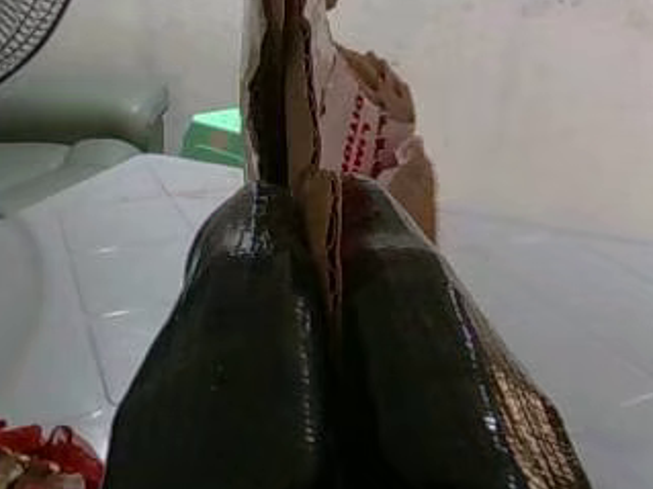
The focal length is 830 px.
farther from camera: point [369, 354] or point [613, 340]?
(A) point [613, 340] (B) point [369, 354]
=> A
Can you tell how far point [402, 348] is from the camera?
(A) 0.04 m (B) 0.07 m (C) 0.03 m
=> B
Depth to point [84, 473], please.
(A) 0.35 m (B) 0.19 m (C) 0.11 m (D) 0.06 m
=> A
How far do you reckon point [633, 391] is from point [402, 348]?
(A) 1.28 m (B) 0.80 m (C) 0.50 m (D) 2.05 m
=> C
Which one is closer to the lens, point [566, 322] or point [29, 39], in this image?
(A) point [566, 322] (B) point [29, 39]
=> A
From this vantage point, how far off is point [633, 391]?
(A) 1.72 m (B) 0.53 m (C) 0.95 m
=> B
